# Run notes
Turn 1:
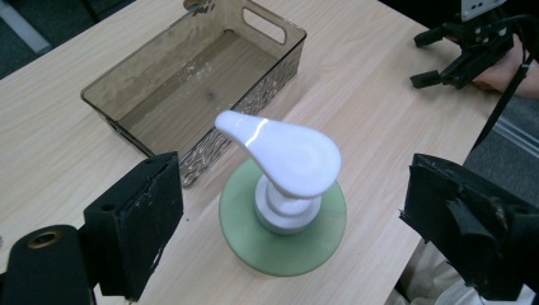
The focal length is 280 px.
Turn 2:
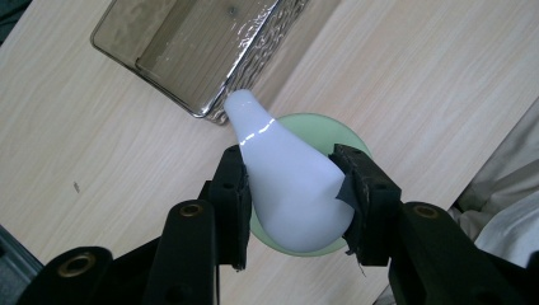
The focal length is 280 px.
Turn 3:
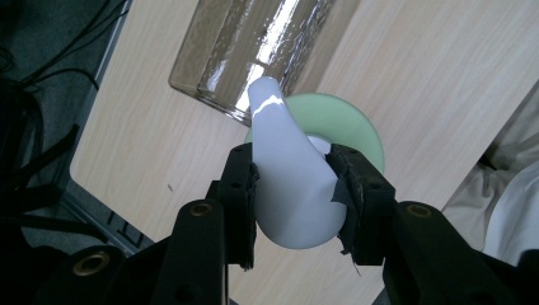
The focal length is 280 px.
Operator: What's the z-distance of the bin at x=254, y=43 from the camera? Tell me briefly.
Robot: The camera is 42.8 cm from the bin at x=254, y=43.
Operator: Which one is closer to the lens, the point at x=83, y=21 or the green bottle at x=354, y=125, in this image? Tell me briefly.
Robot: The green bottle at x=354, y=125, it seems.
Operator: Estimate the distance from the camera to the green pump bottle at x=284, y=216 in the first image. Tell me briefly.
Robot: Estimated at 13.8 cm.
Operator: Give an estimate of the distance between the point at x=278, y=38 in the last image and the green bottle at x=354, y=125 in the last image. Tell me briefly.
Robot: approx 31.0 cm
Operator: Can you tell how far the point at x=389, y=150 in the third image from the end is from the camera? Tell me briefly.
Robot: Its depth is about 40.0 cm.
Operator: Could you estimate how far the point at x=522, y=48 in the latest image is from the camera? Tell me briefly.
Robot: Close to 34.2 cm.
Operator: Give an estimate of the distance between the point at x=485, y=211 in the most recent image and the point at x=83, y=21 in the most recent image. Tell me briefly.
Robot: About 162.5 cm apart.
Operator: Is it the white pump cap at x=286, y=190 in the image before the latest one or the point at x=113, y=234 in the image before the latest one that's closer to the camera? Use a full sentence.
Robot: It looks like the white pump cap at x=286, y=190 in the image before the latest one is nearer.
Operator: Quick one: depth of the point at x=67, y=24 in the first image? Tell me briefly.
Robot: That's 128.1 cm.
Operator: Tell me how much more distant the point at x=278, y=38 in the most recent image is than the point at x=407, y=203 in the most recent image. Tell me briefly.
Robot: 34.5 cm, approximately.
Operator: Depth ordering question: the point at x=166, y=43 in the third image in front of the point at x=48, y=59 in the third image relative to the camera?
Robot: yep
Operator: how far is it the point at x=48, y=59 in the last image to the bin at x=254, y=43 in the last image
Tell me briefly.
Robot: Straight line: 143.2 cm.
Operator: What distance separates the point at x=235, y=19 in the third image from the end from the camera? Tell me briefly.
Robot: About 45.0 cm from the camera.
